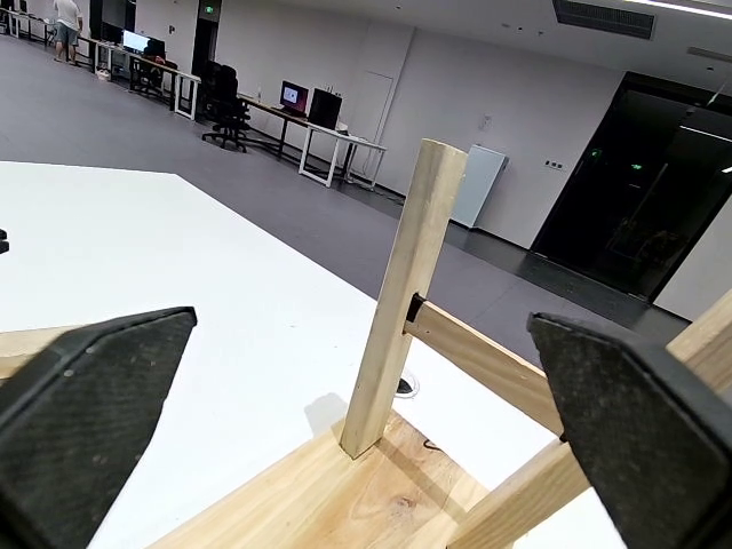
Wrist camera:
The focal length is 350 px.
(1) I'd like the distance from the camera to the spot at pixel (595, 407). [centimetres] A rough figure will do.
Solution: 7 cm
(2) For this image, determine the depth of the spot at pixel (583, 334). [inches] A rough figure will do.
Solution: 3 in
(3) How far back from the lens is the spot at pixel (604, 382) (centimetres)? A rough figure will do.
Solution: 7 cm
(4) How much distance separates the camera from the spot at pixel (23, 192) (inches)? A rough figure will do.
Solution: 18 in
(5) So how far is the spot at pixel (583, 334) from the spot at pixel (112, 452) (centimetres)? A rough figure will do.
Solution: 9 cm
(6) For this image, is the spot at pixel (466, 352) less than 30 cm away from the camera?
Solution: Yep
